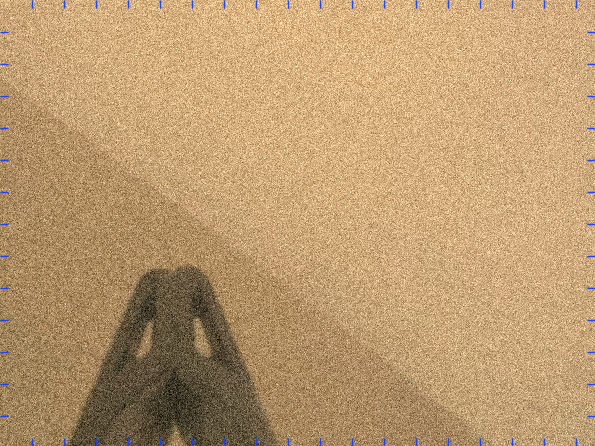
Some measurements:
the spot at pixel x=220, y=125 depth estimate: 62.8 cm.
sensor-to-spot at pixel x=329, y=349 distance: 45.3 cm.
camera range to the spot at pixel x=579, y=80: 66.5 cm.
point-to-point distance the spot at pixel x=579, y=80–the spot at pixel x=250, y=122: 36.2 cm.
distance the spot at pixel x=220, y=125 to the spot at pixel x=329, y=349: 29.8 cm.
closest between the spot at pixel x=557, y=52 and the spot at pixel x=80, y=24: The spot at pixel x=80, y=24.
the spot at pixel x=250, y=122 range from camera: 63.2 cm.
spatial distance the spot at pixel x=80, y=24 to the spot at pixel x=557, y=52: 50.6 cm.
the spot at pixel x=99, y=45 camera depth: 56.5 cm.
